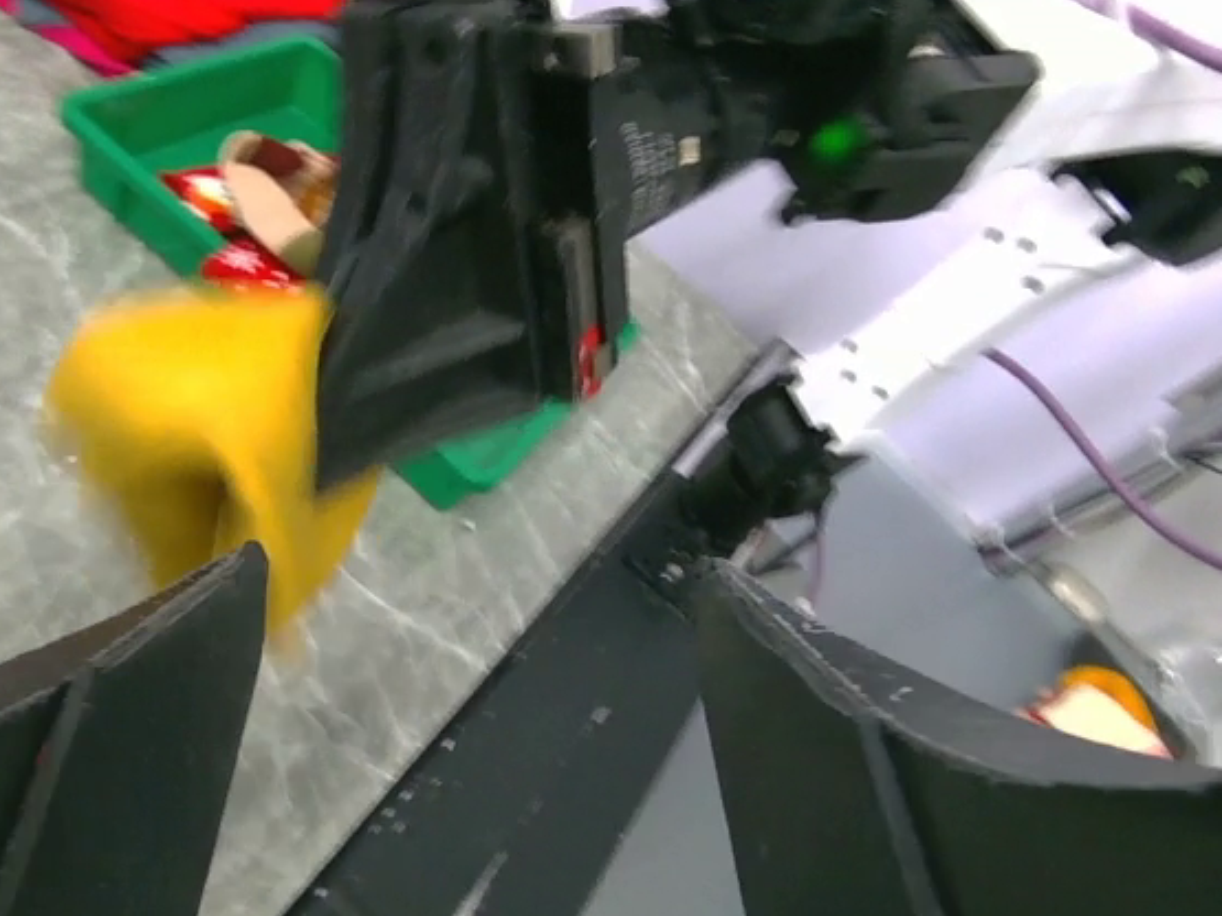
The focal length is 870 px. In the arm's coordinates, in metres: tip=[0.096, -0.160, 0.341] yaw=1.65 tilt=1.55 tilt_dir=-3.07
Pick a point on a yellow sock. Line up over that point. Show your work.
Yellow sock: pixel (181, 397)
Spot straight below the gripper: (176, 913)
Offset right in the image ≈ -0.056 m
Offset up in the image ≈ 0.037 m
Image right, in the arm's axes = (cos(yaw), sin(yaw)) = (cos(1.65), sin(1.65)) = (-0.079, 0.997)
Image up, in the arm's axes = (-sin(yaw), cos(yaw)) = (-0.997, -0.079)
Move = offset right * image right + offset up * image up = -0.056 * (-0.079, 0.997) + 0.037 * (-0.997, -0.079) = (-0.032, -0.059) m
New position = tip + move = (0.096, -0.160) + (-0.032, -0.059) = (0.064, -0.219) m
Length of the move = sqrt((-0.032)^2 + (-0.059)^2) = 0.067 m
Lined up already (within 0.02 m)? 0.067 >= 0.02, so no
